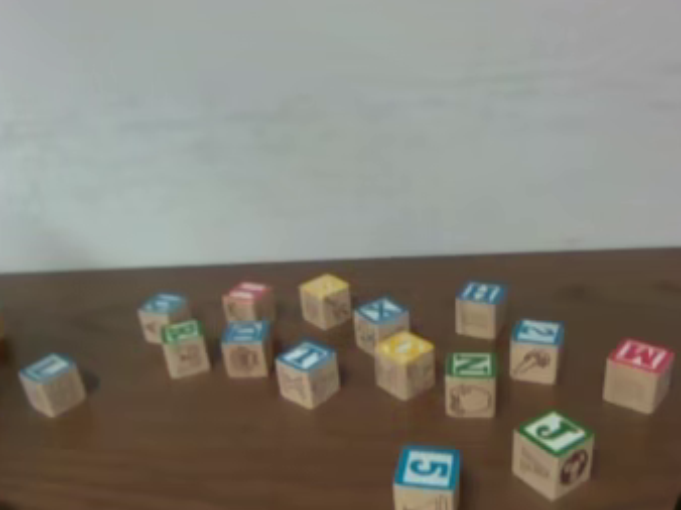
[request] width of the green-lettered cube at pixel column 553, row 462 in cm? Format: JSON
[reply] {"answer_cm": 4.5}
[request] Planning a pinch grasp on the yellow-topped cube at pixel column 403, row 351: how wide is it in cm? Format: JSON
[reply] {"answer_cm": 3.7}
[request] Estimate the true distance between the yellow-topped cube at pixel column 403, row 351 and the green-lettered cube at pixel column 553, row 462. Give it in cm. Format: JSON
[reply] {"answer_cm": 12.6}
